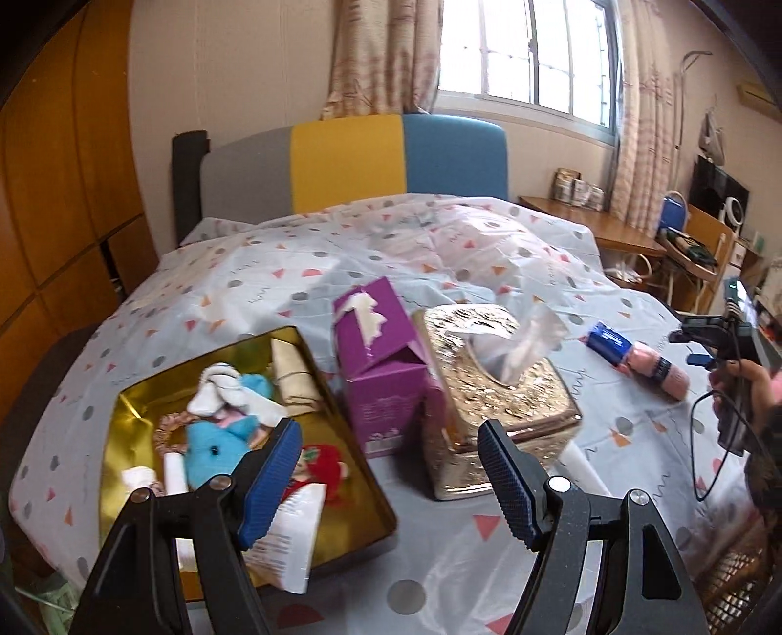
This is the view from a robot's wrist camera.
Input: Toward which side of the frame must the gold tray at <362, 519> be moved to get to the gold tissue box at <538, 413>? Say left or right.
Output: right
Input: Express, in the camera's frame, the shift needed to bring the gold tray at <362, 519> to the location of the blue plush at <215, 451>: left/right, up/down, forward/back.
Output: 126mm left; 58mm up; 9mm back
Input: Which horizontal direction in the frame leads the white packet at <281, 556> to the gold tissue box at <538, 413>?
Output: right
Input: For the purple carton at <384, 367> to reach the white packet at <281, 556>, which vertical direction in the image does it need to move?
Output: down
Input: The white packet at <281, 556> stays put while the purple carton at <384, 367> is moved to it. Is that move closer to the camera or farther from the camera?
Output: closer
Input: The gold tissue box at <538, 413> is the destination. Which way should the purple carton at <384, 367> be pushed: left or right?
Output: right
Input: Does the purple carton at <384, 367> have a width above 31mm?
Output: yes
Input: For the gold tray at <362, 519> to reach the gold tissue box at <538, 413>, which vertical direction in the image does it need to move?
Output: up
